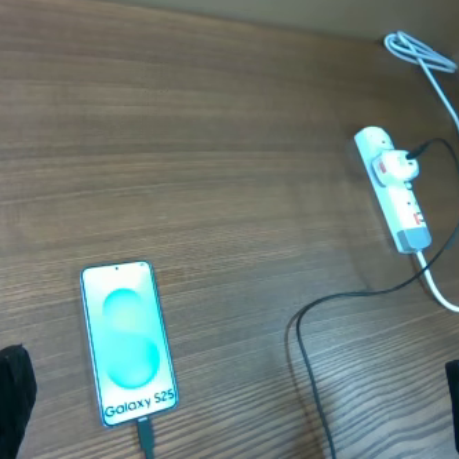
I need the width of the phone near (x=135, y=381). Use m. 0.071 m
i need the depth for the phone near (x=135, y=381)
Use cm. 41.0 cm
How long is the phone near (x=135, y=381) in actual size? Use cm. 14.2 cm
